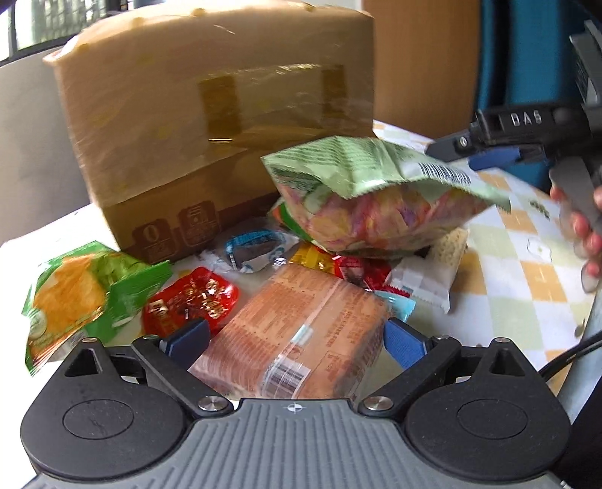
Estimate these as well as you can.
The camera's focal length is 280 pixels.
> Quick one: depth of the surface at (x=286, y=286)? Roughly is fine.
6 inches.
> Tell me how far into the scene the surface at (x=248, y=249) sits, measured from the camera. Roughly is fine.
9 inches.
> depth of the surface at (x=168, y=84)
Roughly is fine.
6 inches.
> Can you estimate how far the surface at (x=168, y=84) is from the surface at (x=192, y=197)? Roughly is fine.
4 inches.
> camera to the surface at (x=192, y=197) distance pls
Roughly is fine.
8 inches.
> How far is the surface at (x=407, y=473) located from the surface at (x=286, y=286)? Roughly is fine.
5 inches.
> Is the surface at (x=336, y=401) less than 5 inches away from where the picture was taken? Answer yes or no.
Yes.
